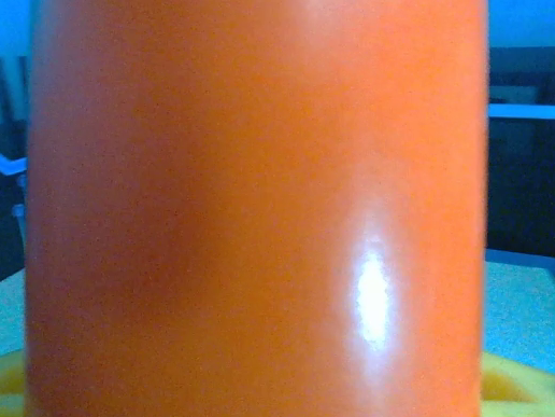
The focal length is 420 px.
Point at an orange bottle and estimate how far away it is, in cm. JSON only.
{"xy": [255, 206], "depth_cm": 4.4}
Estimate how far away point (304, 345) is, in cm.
4.4
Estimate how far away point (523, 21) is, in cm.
52.4
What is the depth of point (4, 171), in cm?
56.9
